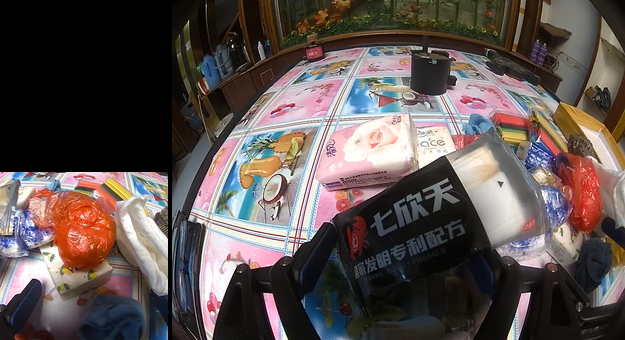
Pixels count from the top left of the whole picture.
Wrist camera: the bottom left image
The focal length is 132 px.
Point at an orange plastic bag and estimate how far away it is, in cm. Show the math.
Location: (81, 225)
Edge pixels: (54, 230), (115, 230)
Apparent span = 115 − 54 = 61 px
Real span ≈ 4.6 cm
Distance from the camera = focal length × real span / apparent span = 132 × 4.6 / 61 = 10.0 cm
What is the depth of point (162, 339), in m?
0.099
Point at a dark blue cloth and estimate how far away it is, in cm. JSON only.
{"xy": [113, 325], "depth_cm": 7.3}
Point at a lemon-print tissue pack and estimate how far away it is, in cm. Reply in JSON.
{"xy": [76, 278], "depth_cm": 10.4}
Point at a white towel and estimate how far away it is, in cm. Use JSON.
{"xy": [147, 242], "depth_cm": 9.0}
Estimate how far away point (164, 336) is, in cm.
10.1
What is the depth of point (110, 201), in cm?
16.2
